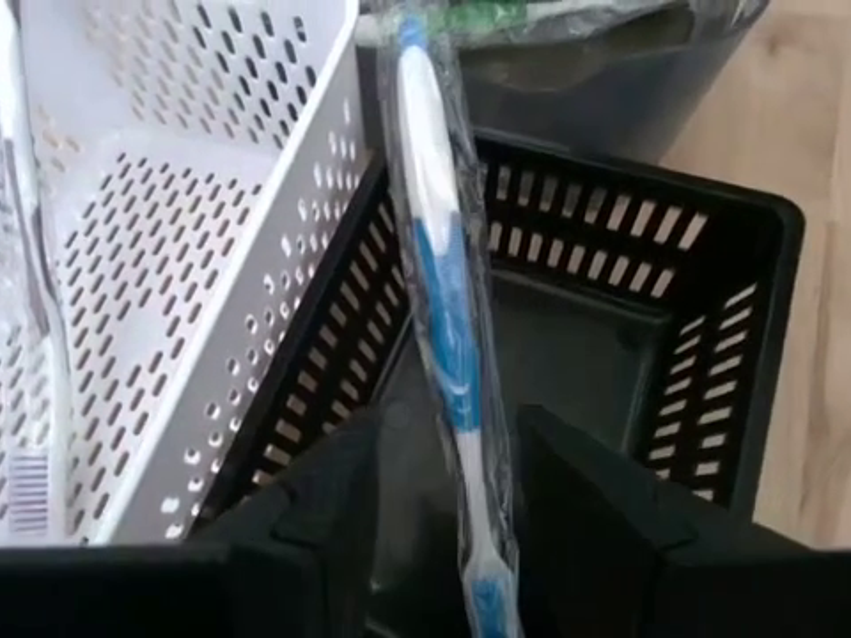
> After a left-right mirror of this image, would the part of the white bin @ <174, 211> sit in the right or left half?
right
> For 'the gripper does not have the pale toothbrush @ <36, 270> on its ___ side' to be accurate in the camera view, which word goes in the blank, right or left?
right
